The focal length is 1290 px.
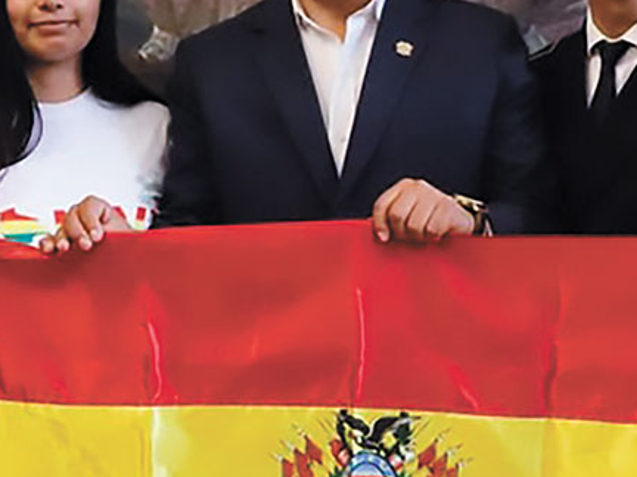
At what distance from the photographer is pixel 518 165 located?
2.15 m

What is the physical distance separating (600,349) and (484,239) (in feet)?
0.79

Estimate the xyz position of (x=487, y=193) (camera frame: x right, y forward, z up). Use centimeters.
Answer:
(28, 216, 8)

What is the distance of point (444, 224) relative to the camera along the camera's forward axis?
1952 mm

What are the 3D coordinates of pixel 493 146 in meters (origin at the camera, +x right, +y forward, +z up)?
(0.29, 2.16, 0.15)

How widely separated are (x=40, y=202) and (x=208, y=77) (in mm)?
353

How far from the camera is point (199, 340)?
2.08m

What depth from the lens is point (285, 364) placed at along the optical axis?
2.04 metres

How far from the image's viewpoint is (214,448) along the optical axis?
2.07 metres

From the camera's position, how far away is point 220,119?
2.16 meters

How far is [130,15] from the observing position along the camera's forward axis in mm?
2898

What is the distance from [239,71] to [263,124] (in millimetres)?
102

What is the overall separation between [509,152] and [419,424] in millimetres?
490

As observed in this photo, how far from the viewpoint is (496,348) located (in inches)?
77.8

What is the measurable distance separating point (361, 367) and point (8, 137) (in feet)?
2.34

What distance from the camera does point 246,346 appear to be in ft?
6.74

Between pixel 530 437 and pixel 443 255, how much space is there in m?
0.31

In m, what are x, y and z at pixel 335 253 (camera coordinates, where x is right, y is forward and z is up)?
(0.03, 2.01, -0.02)
